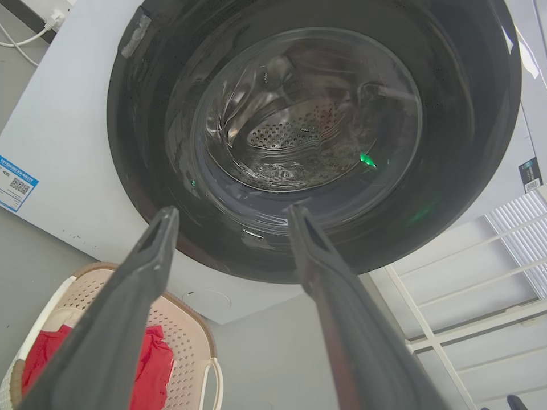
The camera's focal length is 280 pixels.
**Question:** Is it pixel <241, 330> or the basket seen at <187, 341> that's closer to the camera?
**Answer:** The basket seen at <187, 341>

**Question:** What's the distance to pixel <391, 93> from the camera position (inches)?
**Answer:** 14 inches

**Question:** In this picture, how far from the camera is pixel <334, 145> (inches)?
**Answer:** 18 inches

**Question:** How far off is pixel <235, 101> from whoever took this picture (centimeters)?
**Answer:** 39 centimeters

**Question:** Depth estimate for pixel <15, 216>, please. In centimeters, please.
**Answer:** 48 centimeters

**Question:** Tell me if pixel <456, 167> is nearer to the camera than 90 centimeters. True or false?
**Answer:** True

